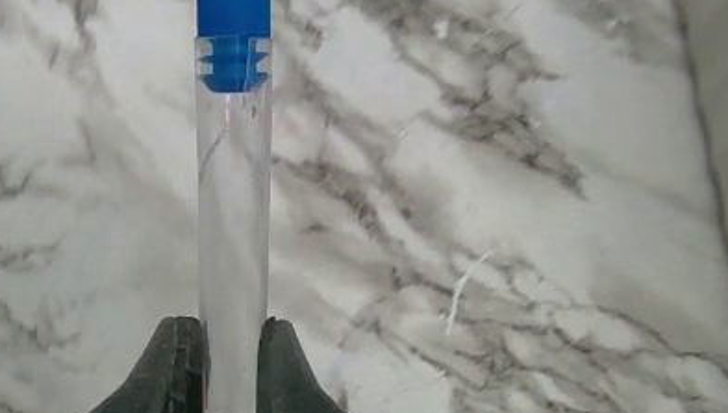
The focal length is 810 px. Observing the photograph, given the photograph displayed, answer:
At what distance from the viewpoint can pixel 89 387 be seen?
242mm

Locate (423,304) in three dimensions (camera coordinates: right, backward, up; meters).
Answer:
(0.020, -0.292, -0.035)

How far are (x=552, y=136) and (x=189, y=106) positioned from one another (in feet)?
0.492

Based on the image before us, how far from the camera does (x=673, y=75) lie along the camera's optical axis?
1.251 feet

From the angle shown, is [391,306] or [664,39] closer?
[391,306]

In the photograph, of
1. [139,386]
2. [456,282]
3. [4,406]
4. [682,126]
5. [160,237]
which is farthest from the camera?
[682,126]

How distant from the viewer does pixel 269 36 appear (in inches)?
5.31

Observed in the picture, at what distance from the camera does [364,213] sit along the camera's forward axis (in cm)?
30.0

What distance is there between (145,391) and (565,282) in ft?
0.779

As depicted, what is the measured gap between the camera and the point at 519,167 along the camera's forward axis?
332mm

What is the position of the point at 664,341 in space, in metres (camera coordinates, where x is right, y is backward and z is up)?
(0.112, -0.317, -0.051)

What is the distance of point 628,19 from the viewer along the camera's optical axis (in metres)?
0.389

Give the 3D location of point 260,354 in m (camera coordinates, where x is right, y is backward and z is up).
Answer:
(-0.016, -0.122, -0.023)

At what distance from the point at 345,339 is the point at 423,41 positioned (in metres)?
0.137

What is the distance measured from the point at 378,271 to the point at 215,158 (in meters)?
0.162

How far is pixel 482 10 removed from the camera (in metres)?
0.363

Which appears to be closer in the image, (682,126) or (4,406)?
(4,406)

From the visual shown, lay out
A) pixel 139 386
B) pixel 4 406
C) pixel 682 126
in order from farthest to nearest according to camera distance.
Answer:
pixel 682 126 → pixel 4 406 → pixel 139 386

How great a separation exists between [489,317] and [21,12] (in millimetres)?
208

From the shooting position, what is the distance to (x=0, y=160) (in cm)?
26.5

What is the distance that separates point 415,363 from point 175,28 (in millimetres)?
156

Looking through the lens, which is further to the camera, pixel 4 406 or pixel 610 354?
pixel 610 354

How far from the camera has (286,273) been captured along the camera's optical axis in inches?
11.05
